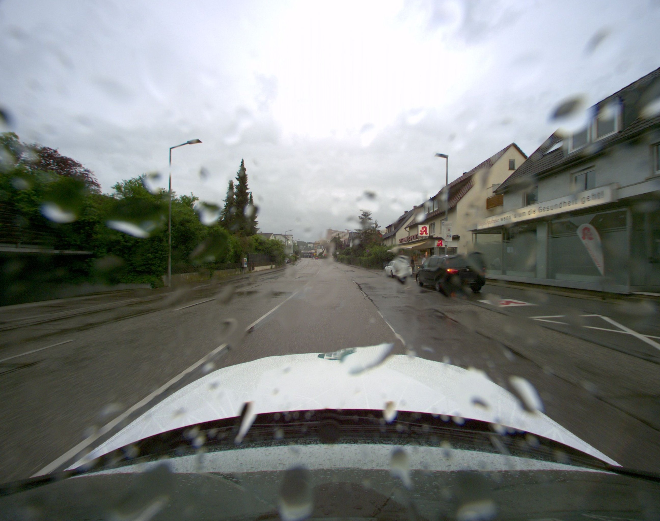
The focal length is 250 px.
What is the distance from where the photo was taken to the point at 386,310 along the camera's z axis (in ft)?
24.0

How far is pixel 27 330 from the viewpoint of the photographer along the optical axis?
5685mm

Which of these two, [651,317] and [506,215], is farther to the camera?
[506,215]

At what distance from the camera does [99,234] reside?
12489mm

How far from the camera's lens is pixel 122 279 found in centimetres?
1357

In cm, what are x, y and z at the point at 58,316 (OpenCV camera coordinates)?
(-809, 167, 723)

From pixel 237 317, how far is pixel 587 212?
13.4 meters

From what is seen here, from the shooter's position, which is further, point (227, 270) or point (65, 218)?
point (227, 270)

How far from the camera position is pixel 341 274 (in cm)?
2632

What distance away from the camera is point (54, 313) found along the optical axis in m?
7.48

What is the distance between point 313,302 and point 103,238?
39.7 feet

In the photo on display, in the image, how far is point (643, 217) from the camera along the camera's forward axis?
9097mm

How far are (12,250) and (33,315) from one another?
6.32 metres

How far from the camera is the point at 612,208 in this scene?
8.98m

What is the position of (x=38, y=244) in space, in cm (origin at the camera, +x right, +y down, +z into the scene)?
(-1559, -74, 1298)

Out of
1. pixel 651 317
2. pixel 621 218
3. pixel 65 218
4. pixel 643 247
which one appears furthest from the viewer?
pixel 65 218

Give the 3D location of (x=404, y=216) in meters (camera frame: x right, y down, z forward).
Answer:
(13.04, -7.80, 46.11)

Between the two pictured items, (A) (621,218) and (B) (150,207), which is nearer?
(A) (621,218)

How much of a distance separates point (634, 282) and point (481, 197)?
644 inches

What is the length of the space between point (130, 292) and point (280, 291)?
8623 mm

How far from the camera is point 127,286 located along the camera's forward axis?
1376cm

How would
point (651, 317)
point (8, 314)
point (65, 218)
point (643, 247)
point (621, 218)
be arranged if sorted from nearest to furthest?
point (651, 317) → point (8, 314) → point (643, 247) → point (621, 218) → point (65, 218)

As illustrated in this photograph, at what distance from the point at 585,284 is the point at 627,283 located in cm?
131
